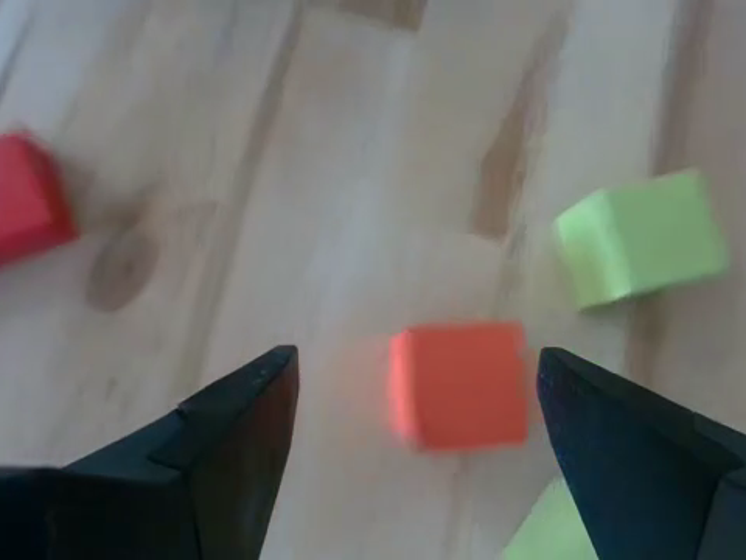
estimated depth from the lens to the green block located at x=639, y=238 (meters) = 0.136
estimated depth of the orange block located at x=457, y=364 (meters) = 0.123
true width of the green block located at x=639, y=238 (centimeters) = 2.9
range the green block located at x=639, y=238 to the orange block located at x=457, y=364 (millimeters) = 62
